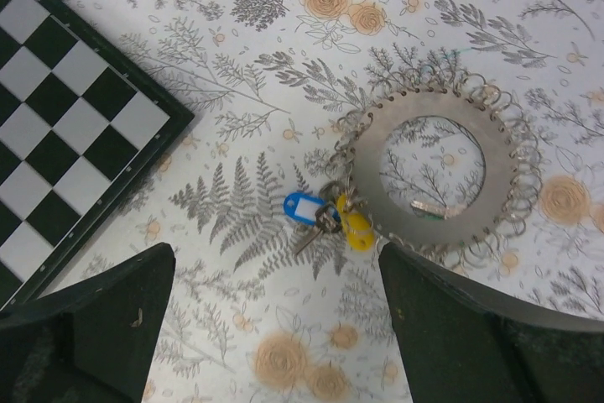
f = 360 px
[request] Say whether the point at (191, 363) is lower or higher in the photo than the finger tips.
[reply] lower
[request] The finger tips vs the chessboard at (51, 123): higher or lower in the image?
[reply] lower
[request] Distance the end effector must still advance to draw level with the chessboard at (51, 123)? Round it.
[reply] 16 cm
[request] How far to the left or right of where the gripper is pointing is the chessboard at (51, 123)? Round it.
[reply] left by 19 cm
